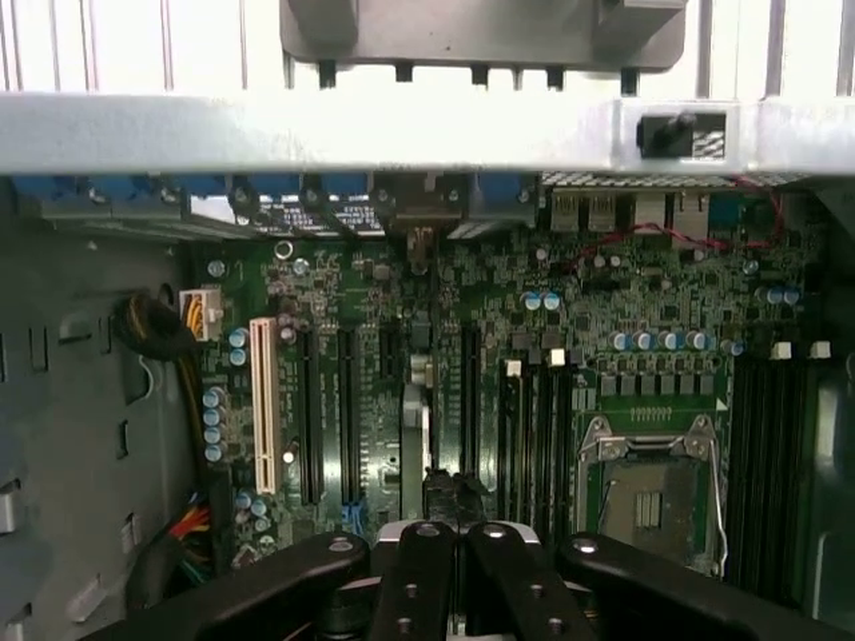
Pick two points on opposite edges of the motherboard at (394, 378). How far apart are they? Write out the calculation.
Actual size: about 27.4 cm
Edge pixels: (203, 375), (734, 385)
Size in pixels = sqrt((734 - 203)^2 + (385 - 375)^2) = 531 px
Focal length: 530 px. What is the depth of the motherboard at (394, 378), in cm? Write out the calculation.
Depth = focal length * actual size / size in pixels = 530 * 27.4 / 531 = 27.3 cm
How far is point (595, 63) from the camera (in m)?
0.272
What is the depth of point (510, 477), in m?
0.273
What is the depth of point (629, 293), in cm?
26.8
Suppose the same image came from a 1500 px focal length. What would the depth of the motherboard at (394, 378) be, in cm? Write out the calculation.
Depth = focal length * actual size / size in pixels = 1500 * 27.4 / 531 = 77.4 cm
